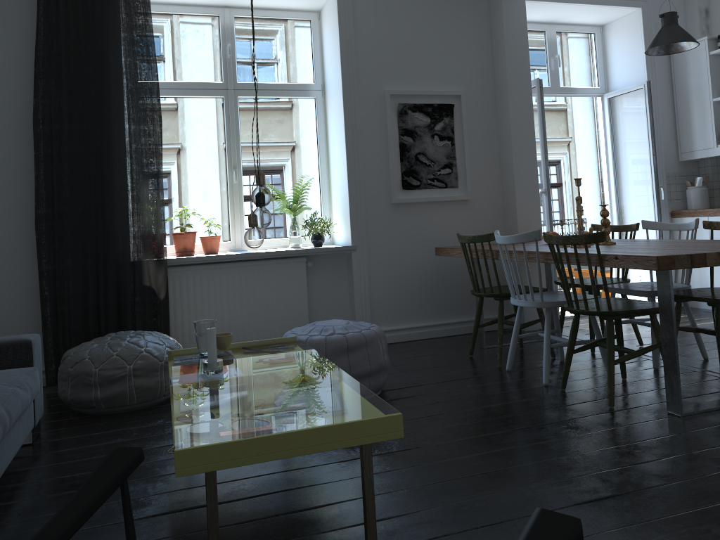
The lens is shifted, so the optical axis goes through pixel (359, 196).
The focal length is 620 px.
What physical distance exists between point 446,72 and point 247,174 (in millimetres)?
1825

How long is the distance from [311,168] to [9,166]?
2.19 meters

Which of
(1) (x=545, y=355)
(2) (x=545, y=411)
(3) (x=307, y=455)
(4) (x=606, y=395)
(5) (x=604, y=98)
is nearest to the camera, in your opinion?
(3) (x=307, y=455)

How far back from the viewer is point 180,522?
1998mm

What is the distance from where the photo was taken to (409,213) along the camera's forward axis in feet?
16.0

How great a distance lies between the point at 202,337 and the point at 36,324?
2006mm

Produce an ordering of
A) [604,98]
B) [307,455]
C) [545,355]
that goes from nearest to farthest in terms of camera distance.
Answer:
1. [307,455]
2. [545,355]
3. [604,98]

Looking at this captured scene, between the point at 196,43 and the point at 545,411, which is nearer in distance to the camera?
the point at 545,411

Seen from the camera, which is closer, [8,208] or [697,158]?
[8,208]

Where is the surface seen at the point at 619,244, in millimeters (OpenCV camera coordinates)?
(1567, 290, 3733)

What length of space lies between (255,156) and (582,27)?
3.48 m

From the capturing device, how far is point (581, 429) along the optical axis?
264 cm

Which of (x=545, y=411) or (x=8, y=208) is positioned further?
(x=8, y=208)

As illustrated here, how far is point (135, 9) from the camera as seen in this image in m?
4.21

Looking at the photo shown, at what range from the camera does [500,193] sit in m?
5.15

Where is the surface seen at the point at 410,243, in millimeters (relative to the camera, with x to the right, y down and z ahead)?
(395, 373, 4868)

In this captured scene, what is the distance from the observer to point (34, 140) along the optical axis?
397 cm

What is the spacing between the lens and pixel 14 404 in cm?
234

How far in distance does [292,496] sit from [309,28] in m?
3.95

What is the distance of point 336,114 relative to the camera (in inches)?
194

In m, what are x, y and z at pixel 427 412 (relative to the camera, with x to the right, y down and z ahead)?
(0.33, 1.05, 2.99)

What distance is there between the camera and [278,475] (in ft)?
7.64

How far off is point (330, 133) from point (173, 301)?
5.99ft
